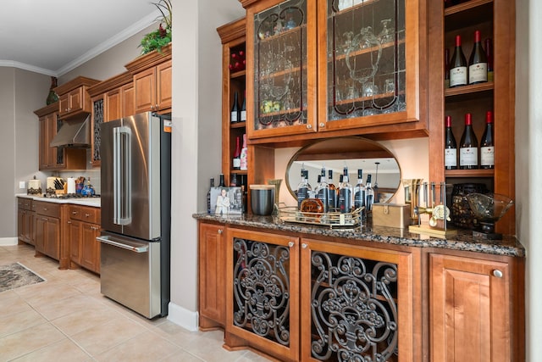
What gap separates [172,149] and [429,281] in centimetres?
212

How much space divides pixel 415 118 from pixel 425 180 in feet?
1.54

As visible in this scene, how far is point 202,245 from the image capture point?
7.43 ft

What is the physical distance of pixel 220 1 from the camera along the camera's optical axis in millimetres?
2594

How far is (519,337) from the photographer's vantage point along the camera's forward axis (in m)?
1.18

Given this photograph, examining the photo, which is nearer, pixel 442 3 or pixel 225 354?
pixel 442 3

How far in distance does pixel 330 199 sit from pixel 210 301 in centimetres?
122

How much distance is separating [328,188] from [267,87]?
0.88 metres

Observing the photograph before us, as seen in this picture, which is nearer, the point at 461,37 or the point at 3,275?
the point at 461,37

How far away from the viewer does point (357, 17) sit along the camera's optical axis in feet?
5.75

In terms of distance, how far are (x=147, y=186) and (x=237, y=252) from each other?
964 mm

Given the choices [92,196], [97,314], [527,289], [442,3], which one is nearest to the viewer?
[527,289]

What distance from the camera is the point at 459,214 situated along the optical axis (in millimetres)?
1591

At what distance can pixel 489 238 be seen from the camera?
1.31 metres

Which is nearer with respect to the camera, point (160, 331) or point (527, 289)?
point (527, 289)

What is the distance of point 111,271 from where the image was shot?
275 cm

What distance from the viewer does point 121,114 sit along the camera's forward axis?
370cm

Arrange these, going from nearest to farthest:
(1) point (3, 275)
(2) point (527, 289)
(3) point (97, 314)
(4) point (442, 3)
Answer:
(2) point (527, 289), (4) point (442, 3), (3) point (97, 314), (1) point (3, 275)

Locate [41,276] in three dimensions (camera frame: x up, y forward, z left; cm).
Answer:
(-121, 361, 290)

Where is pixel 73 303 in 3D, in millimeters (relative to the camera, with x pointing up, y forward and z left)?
(-1207, 2824, 1957)

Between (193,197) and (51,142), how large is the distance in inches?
182

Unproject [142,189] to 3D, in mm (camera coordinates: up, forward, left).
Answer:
(-71, 2396, 1077)

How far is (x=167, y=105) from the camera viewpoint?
10.0 feet
